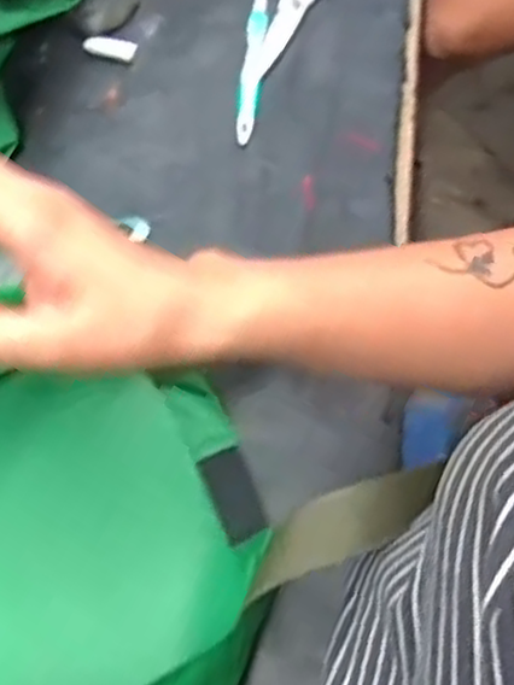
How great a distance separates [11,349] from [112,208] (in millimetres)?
245

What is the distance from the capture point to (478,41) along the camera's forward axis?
3.046 feet

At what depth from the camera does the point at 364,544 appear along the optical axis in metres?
0.371

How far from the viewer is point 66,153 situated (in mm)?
536

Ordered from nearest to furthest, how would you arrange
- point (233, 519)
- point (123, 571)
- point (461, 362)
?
1. point (461, 362)
2. point (233, 519)
3. point (123, 571)

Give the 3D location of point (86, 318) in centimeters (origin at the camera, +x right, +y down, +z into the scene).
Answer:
(-6.3, -0.9, 30.7)

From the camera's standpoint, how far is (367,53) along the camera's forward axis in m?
0.578

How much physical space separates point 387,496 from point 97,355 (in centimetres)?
14.4

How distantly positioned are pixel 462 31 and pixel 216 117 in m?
0.492

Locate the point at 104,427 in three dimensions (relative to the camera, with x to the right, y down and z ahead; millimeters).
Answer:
(-87, 47, 484)

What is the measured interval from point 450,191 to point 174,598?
120.5 centimetres

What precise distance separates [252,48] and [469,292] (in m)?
0.276

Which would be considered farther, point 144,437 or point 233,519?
point 144,437

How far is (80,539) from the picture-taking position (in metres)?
0.481

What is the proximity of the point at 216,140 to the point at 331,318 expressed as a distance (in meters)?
0.231

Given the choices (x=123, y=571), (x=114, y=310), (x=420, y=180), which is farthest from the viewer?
(x=420, y=180)

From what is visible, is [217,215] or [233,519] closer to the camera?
[233,519]

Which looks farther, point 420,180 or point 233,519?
point 420,180

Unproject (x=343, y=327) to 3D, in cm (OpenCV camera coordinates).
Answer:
(3.5, -0.7, 35.7)

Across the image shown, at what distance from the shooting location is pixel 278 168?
1.769 feet

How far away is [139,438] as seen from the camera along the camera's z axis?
0.487 m

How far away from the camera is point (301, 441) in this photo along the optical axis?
470 mm

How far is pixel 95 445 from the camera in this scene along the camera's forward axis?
0.484 metres
